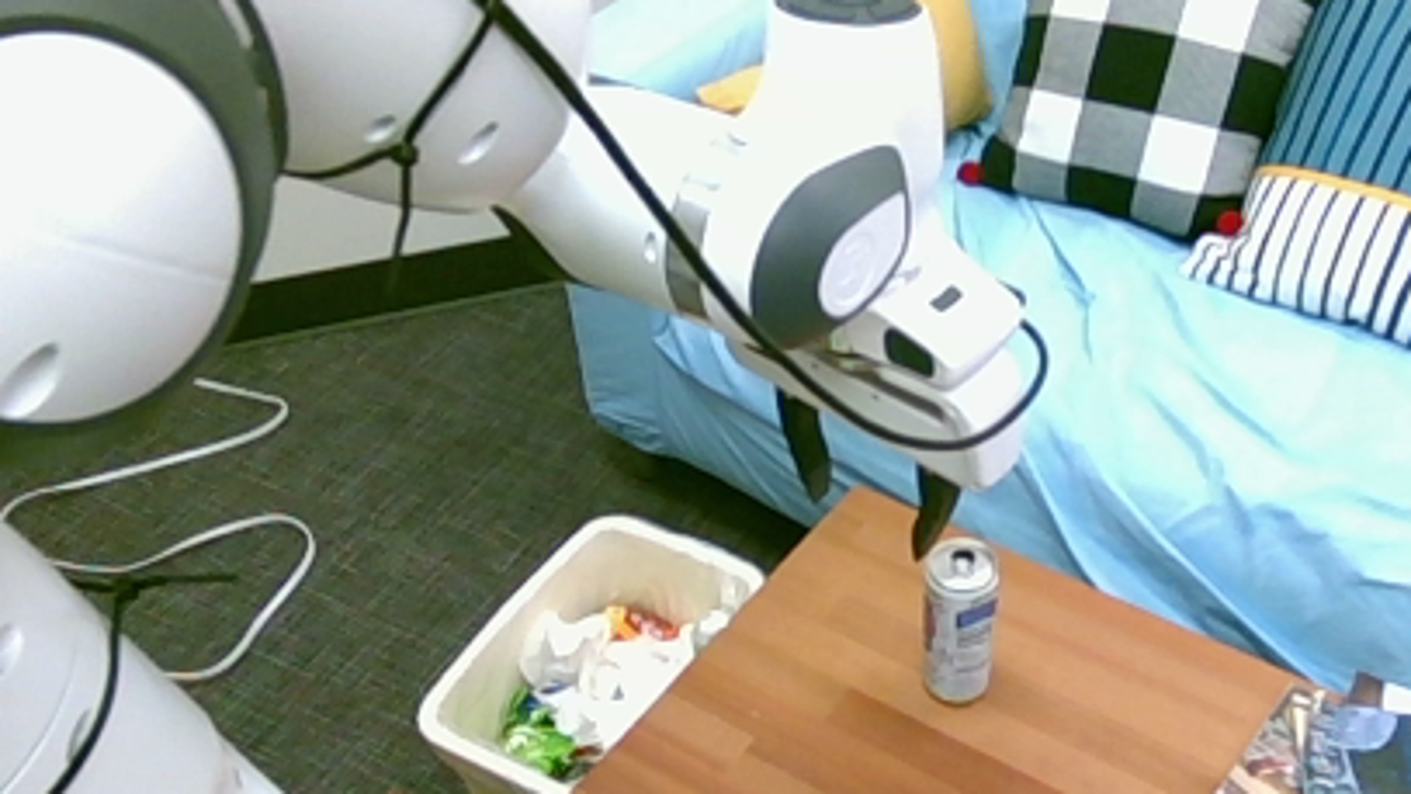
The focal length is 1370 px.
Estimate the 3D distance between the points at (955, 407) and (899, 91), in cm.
17.3
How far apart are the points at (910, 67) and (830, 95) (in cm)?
4.6
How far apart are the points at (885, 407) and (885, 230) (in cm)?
16.9
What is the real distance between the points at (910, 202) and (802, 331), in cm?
8.4
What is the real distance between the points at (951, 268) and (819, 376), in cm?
11.6
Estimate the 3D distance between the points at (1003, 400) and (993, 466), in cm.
3.9
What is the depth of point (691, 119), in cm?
63.6
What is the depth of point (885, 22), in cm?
62.0
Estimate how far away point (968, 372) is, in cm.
72.8
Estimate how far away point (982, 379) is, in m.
0.729
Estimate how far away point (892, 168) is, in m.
0.628
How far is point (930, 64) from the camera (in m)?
0.648
